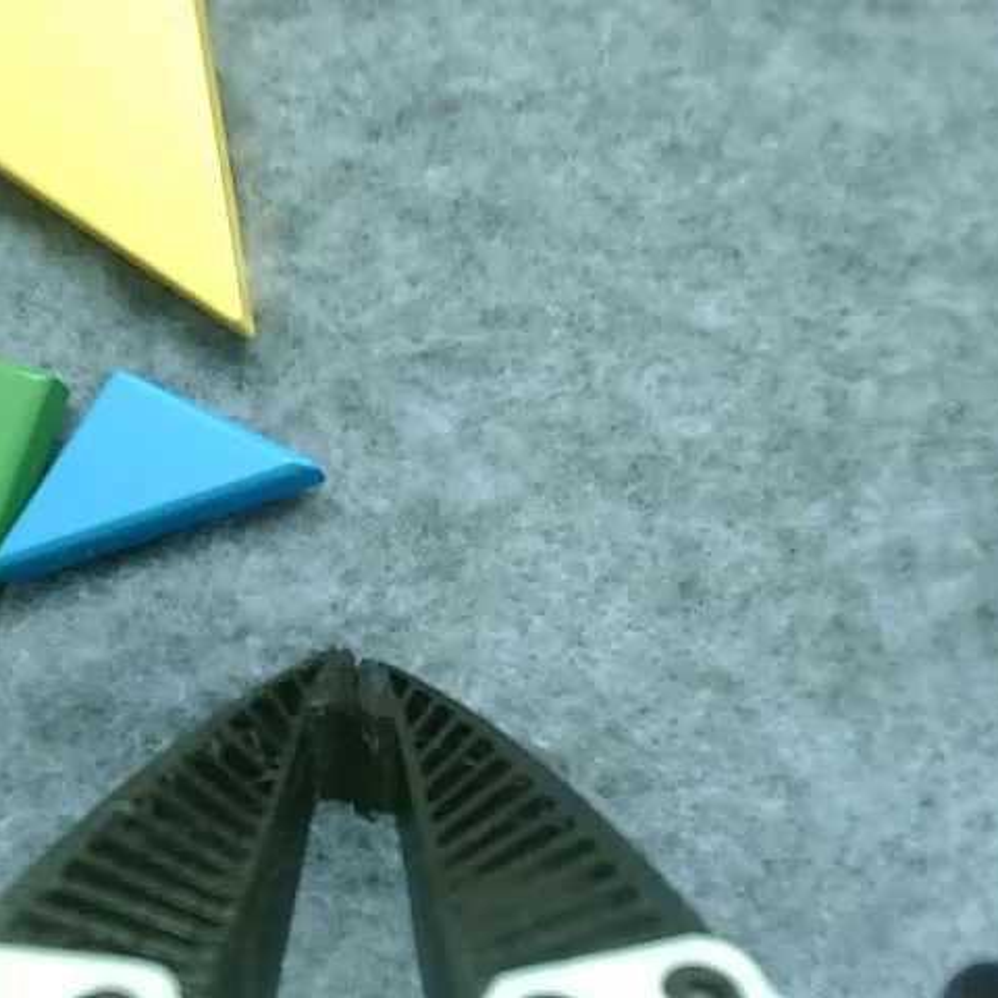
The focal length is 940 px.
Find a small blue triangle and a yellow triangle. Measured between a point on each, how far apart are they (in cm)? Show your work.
Small blue triangle: at (152, 466), depth ~ 13.0 cm
Yellow triangle: at (88, 98), depth ~ 13.9 cm
Offset across the image ~ 5.6 cm
Depth offset = 13.9 - 13.0 = 0.9 cm
Distance = sqrt(offset across the image**2 + depth offset**2) = sqrt(5.6**2 + 0.9**2) = 5.7 cm
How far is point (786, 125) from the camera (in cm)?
14.3
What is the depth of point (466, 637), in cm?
13.4
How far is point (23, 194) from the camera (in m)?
0.147
